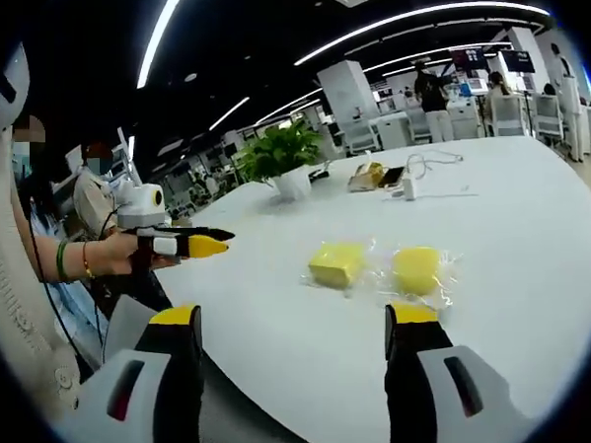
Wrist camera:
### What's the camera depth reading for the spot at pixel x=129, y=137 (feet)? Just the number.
10.3

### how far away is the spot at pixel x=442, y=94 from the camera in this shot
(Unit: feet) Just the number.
5.8

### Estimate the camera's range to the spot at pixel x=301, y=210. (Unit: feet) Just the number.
2.5

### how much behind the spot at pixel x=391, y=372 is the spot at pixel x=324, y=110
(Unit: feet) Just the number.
16.9

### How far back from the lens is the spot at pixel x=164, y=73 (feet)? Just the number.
7.2

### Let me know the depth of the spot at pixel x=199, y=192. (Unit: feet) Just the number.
17.4

